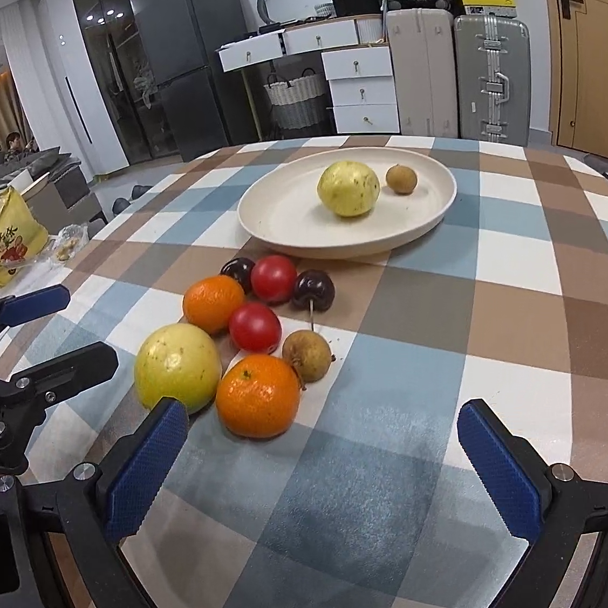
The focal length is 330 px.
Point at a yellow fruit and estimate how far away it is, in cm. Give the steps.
Location: (349, 186)
Edges: (317, 189), (380, 189)
Apparent size = 380 - 317 = 63 px
Physical size: about 5.0 cm
Distance from the camera = focal length * physical size / apparent size = 330 * 5.0 / 63 = 26.2 cm
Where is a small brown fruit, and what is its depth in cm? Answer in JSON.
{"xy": [401, 177], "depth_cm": 28.3}
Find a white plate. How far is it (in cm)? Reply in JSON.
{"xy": [280, 209], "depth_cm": 31.7}
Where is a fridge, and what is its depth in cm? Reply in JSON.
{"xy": [197, 101], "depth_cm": 166.1}
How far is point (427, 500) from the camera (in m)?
0.122
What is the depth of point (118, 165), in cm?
244.1
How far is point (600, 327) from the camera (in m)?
0.157
